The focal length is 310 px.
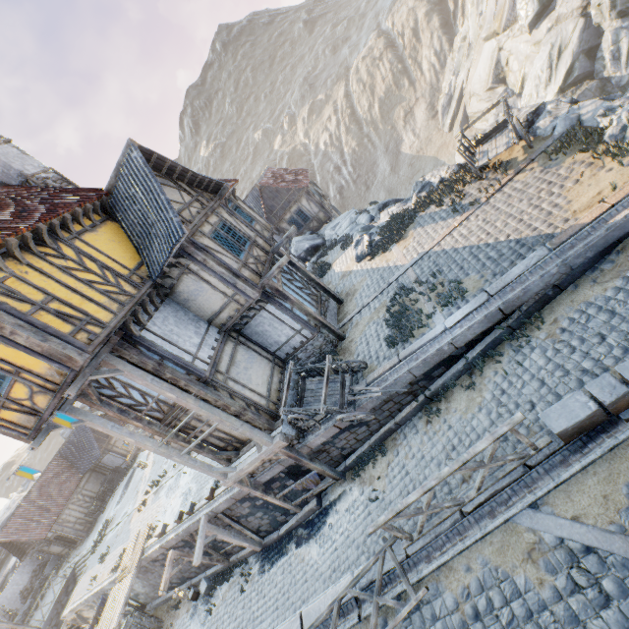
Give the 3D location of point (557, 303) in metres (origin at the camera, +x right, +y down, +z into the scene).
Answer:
(5.97, -0.28, 7.72)

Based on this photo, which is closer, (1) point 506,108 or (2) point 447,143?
(1) point 506,108

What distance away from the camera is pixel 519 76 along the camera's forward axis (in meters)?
27.5

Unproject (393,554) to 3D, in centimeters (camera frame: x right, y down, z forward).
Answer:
(157, 476, 623)

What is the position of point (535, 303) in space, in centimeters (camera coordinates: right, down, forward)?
(554, -28, 790)

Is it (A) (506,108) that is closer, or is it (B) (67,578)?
(A) (506,108)

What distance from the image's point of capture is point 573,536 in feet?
15.1

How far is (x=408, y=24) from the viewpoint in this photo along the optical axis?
150ft

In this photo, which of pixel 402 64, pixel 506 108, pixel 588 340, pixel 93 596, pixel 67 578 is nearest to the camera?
pixel 588 340

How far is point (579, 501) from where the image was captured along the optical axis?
4766 millimetres

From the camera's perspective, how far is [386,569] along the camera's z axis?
6.24m

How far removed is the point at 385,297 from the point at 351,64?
65.3 meters

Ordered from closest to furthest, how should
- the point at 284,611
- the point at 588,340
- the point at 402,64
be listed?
1. the point at 588,340
2. the point at 284,611
3. the point at 402,64

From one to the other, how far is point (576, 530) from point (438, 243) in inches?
359

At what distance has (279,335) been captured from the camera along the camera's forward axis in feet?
42.3

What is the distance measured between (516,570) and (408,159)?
44.8 metres

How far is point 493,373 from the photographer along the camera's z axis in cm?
839

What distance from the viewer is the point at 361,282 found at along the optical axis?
48.3ft

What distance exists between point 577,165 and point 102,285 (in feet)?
44.5

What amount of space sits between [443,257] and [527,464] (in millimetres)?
7186

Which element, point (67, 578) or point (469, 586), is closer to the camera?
point (469, 586)

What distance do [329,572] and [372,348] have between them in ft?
24.9

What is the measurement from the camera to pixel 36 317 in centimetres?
705
